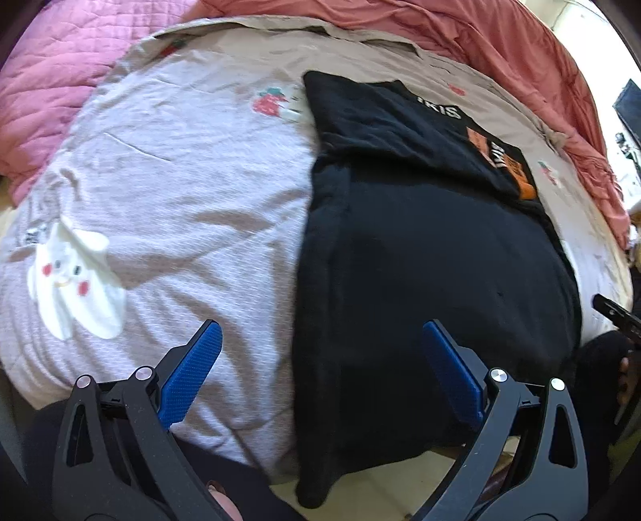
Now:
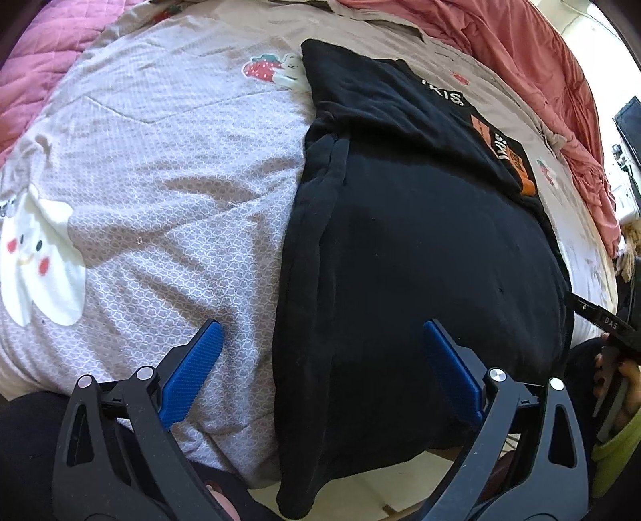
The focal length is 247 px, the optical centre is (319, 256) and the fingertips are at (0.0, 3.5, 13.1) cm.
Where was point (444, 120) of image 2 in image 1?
[439, 138]
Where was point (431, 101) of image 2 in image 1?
[426, 120]
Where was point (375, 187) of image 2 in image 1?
[375, 210]
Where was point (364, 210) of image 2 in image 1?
[366, 232]
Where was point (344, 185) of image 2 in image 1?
[347, 211]
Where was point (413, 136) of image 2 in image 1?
[409, 158]
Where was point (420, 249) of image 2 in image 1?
[418, 263]
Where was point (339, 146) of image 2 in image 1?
[342, 175]
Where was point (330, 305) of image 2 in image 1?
[338, 315]
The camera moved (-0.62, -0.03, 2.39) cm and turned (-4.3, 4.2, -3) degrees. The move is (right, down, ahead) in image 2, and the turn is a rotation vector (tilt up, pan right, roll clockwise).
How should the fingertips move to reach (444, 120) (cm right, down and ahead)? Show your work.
Same point in image 1: (439, 138)
Lens distortion: too large to triangulate
Depth by eye ≈ 20.5 cm
Right of the camera ≈ 13.0 cm
Down from the camera ≈ -14.1 cm
Offset = (right, down, depth) − fingertips = (13.0, -14.1, 20.5) − (0.0, 3.5, 13.1) = (13.0, -17.6, 7.4) cm
Between the fingers? no
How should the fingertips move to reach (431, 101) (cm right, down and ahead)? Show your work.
Same point in image 1: (426, 120)
Lens distortion: too large to triangulate
Depth by eye ≈ 22.5 cm
Right of the camera ≈ 13.0 cm
Down from the camera ≈ -17.9 cm
Offset = (right, down, depth) − fingertips = (13.0, -17.9, 22.5) − (0.0, 3.5, 13.1) = (13.0, -21.4, 9.4) cm
Between the fingers? no
